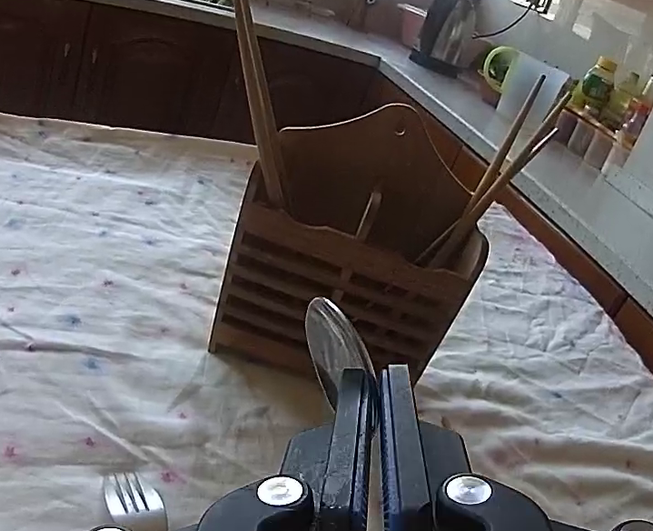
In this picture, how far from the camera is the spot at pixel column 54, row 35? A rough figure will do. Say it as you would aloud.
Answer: one hundred eight centimetres
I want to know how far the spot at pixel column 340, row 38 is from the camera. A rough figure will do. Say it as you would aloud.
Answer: one hundred thirty-eight centimetres
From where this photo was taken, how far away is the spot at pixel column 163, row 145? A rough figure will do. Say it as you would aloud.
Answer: fifty-eight centimetres
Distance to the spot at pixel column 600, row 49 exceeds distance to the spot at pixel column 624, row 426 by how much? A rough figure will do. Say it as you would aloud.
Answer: ninety centimetres
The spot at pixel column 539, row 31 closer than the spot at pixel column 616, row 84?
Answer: no
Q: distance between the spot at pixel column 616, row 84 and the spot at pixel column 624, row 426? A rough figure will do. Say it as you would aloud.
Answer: one hundred fourteen centimetres
